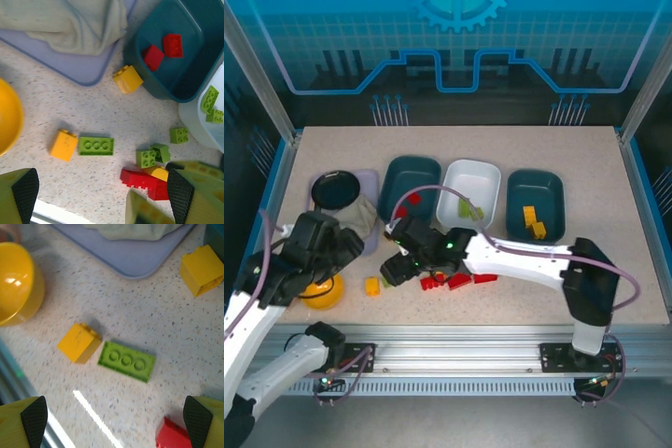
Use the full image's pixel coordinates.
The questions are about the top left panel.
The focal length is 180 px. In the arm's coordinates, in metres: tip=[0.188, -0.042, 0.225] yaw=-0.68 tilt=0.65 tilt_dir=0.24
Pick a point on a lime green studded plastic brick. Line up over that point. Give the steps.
Lime green studded plastic brick: at (95, 145)
Going straight down, the gripper lands at: (46, 136)
Error right in the picture: about 0.082 m
Error up in the picture: about -0.017 m
Picture right, in the arm's axes = (cos(yaw), sin(yaw)) = (cos(-0.68), sin(-0.68)) = (0.778, -0.629)
Picture up, in the arm's axes = (-sin(yaw), cos(yaw)) = (0.629, 0.778)
Move = error right * picture right + error up * picture up = 0.082 * (0.778, -0.629) + (-0.017) * (0.629, 0.778) = (0.053, -0.065) m
Goal = tip + move = (0.188, -0.042) + (0.053, -0.065) = (0.241, -0.107) m
Distance to move = sqrt(0.053^2 + (-0.065)^2) = 0.084 m
Lined up to begin with (within 0.02 m)? 0.084 >= 0.02, so no
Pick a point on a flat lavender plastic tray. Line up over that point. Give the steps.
Flat lavender plastic tray: at (82, 70)
Going straight down, the gripper lands at: (46, 136)
Error right in the picture: about 0.058 m
Error up in the picture: about 0.113 m
Picture right, in the arm's axes = (cos(yaw), sin(yaw)) = (cos(-0.68), sin(-0.68)) = (0.778, -0.629)
Picture up, in the arm's axes = (-sin(yaw), cos(yaw)) = (0.629, 0.778)
Move = error right * picture right + error up * picture up = 0.058 * (0.778, -0.629) + 0.113 * (0.629, 0.778) = (0.116, 0.051) m
Goal = tip + move = (0.188, -0.042) + (0.116, 0.051) = (0.304, 0.009) m
Distance to move = sqrt(0.116^2 + 0.051^2) = 0.127 m
Lined up to begin with (within 0.02 m)? 0.127 >= 0.02, so no
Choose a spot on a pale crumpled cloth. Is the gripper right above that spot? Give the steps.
Pale crumpled cloth: at (58, 23)
Going straight down, the gripper lands at: (46, 136)
Error right in the picture: about 0.009 m
Error up in the picture: about 0.170 m
Picture right, in the arm's axes = (cos(yaw), sin(yaw)) = (cos(-0.68), sin(-0.68)) = (0.778, -0.629)
Picture up, in the arm's axes = (-sin(yaw), cos(yaw)) = (0.629, 0.778)
Move = error right * picture right + error up * picture up = 0.009 * (0.778, -0.629) + 0.170 * (0.629, 0.778) = (0.114, 0.127) m
Goal = tip + move = (0.188, -0.042) + (0.114, 0.127) = (0.302, 0.085) m
Distance to move = sqrt(0.114^2 + 0.127^2) = 0.171 m
Lined up (within 0.02 m)? 0.171 >= 0.02, so no
